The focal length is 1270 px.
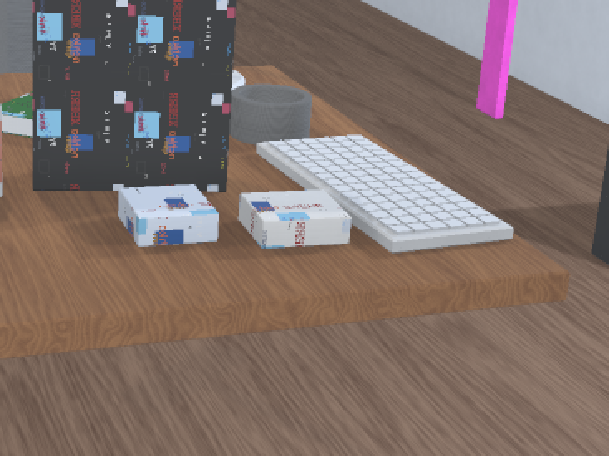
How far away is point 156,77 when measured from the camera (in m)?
1.218

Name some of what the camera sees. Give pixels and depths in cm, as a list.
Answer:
- box [131,50]: 120.4 cm

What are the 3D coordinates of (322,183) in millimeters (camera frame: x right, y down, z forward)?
(18, -45, 1277)

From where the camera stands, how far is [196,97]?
1.232m

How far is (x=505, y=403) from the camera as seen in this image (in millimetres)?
2510

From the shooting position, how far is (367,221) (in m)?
1.185

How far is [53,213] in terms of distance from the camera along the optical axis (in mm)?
1184

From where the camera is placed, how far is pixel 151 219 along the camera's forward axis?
1115 mm

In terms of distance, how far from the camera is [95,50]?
119.8cm

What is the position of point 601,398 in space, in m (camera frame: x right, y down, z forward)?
(0.589, 0.339, 2.561)

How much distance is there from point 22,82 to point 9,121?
22.6 centimetres

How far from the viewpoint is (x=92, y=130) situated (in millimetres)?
1226
